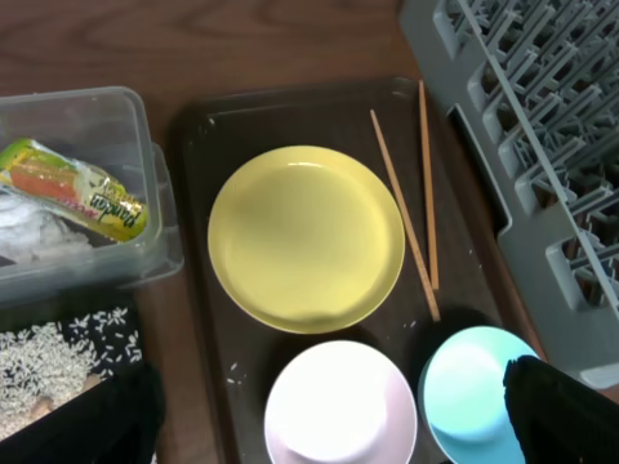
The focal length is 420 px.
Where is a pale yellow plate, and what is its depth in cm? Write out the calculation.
Position in the image: (304, 223)
Edges: (218, 195), (393, 283)
Apparent span = √((393 - 218)² + (283 - 195)²) = 196 px
Actual span ≈ 18.4 cm
Distance = focal length · actual span / apparent span = 420 · 18.4 / 196 = 39.4 cm
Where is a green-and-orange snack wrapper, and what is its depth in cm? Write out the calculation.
Position in the image: (32, 173)
Edges: (56, 213), (77, 162)
Apparent span = √((77 - 56)² + (213 - 162)²) = 55 px
Actual span ≈ 4.8 cm
Distance = focal length · actual span / apparent span = 420 · 4.8 / 55 = 36.7 cm
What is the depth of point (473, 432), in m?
0.373
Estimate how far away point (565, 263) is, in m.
0.374
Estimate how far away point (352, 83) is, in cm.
46.5
